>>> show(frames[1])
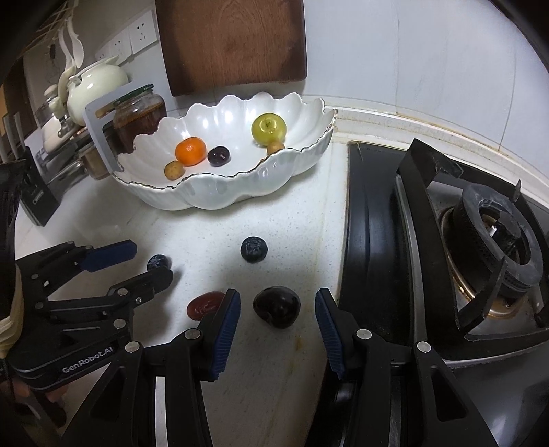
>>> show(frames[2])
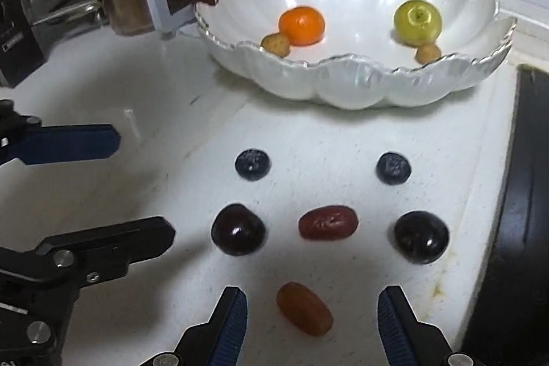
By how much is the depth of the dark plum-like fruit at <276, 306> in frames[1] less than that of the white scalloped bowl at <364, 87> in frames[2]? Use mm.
80 mm
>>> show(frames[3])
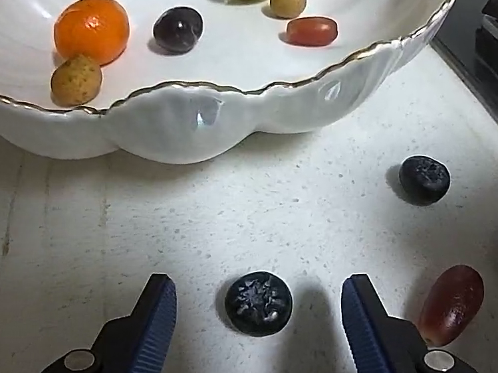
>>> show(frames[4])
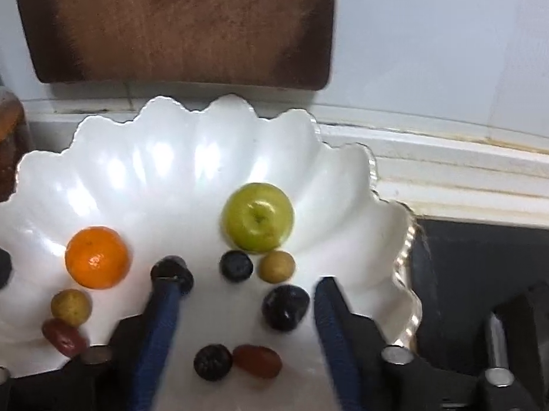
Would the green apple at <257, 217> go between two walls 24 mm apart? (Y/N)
N
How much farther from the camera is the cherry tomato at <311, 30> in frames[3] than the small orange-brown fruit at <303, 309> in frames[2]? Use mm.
65 mm
